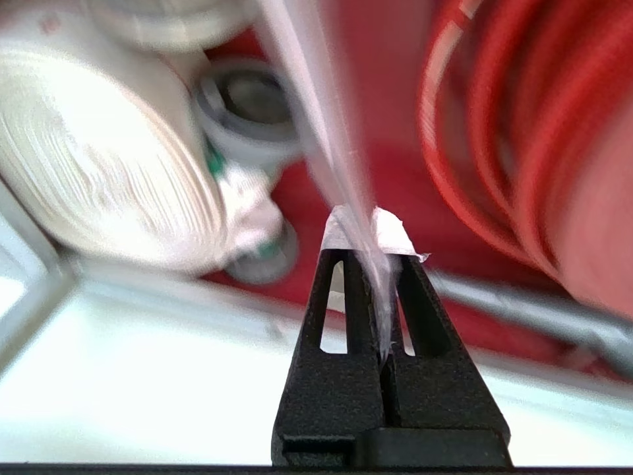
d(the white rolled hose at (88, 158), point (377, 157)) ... 10.6 in.
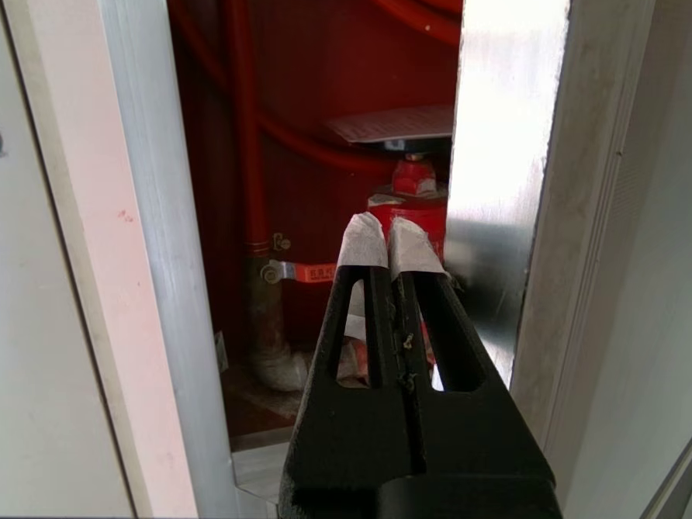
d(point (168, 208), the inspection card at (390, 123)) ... 8.9 in.
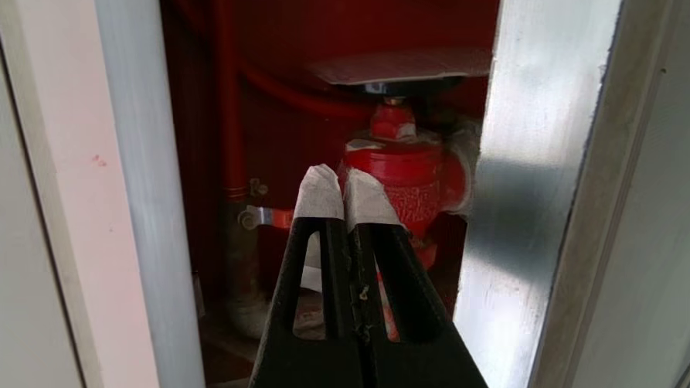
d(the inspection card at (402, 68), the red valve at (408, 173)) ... 3.7 in.
